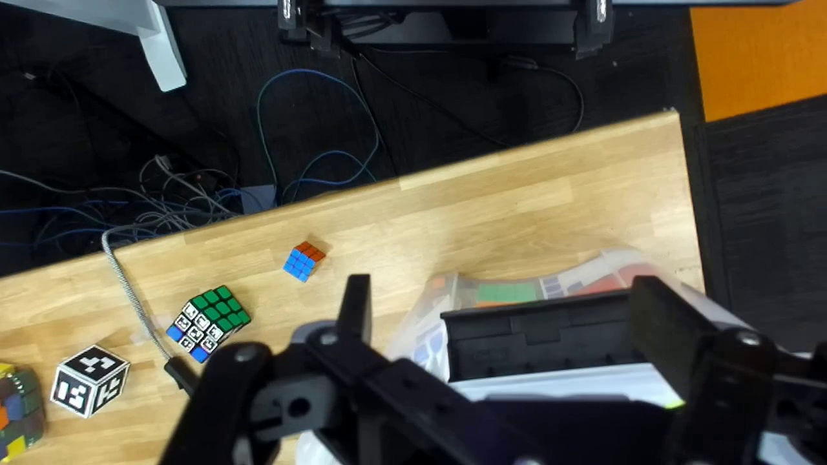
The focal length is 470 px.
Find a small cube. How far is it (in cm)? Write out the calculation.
Pixel: (305, 257)
Opposite edges: (292, 275), (313, 246)
Size in pixels = sqrt((313 - 292)^2 + (275 - 246)^2) = 36 px
Physical size ≈ 3.9 cm
Depth = focal length * physical size / size in pixels = 470 * 3.9 / 36 = 50.9 cm
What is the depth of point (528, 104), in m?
1.223
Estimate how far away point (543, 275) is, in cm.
50.3
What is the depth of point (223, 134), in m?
1.299
